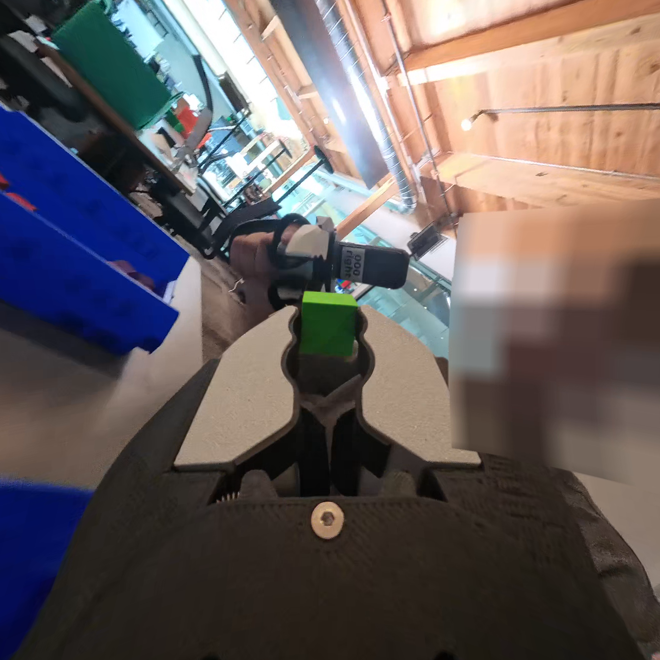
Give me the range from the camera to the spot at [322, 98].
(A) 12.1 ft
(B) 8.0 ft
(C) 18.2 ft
(A)
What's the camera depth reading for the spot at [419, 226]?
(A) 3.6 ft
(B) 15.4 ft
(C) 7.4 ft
(B)
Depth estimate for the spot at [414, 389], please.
0.3 ft
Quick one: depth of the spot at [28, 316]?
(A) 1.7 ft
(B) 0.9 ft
(B)
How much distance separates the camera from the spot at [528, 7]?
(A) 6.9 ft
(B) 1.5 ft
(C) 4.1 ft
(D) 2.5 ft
(A)
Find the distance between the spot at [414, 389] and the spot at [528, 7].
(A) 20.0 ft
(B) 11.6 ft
(B)
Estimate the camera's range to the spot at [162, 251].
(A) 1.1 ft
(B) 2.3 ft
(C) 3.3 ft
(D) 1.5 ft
(D)
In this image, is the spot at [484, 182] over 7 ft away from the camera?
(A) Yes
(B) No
(A)
